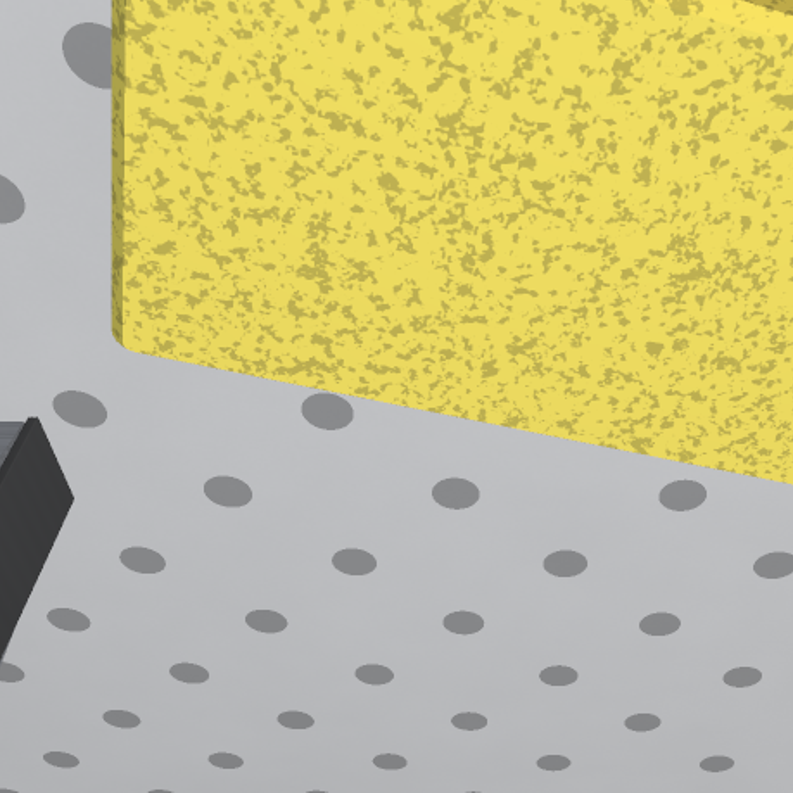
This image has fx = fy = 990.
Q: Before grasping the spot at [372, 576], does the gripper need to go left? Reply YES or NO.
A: YES
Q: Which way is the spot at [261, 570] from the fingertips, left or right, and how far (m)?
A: 0.06 m left
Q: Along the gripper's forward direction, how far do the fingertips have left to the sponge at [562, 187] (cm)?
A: 3 cm
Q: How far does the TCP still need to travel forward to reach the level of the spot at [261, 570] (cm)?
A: 6 cm
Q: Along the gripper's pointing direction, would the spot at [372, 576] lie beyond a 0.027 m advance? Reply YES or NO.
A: YES
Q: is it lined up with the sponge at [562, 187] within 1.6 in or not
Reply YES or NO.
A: YES
